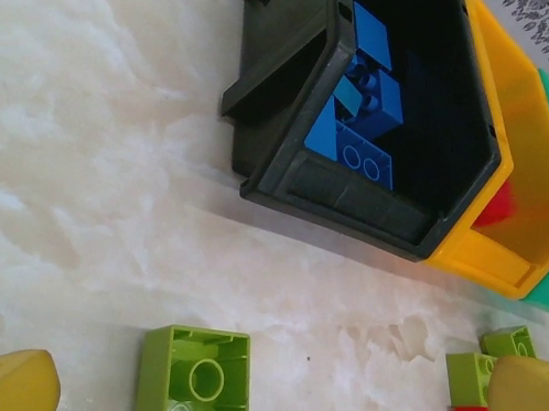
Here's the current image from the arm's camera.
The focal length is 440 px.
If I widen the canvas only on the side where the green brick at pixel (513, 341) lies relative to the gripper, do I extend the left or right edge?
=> Right.
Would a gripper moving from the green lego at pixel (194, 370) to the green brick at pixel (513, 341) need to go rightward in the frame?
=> Yes.
